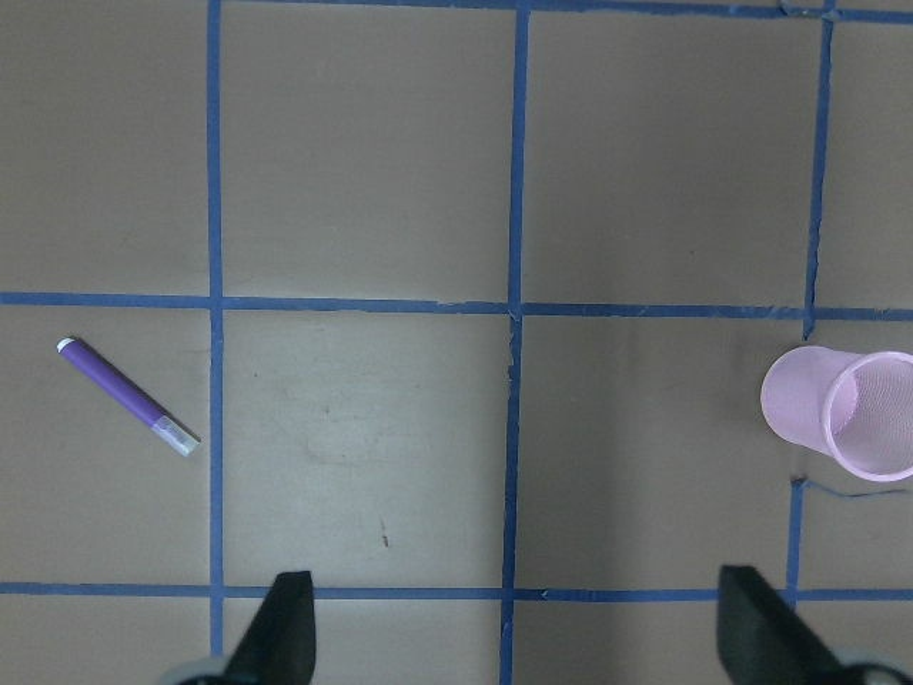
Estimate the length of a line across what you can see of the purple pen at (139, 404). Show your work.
Actual size ≈ 13.3 cm
Endpoints: (63, 340), (193, 449)
Apparent size = √((193 − 63)² + (449 − 340)²) = 170 px
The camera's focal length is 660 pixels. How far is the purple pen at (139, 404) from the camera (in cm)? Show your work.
Distance = focal length × actual size ÷ apparent size = 660 × 13.3 ÷ 170 = 51.6 cm
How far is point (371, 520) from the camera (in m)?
0.547
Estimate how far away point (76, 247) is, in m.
0.525
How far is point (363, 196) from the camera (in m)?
0.527
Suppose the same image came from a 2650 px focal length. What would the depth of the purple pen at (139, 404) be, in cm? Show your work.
Distance = focal length × actual size ÷ apparent size = 2650 × 13.3 ÷ 170 = 207.3 cm
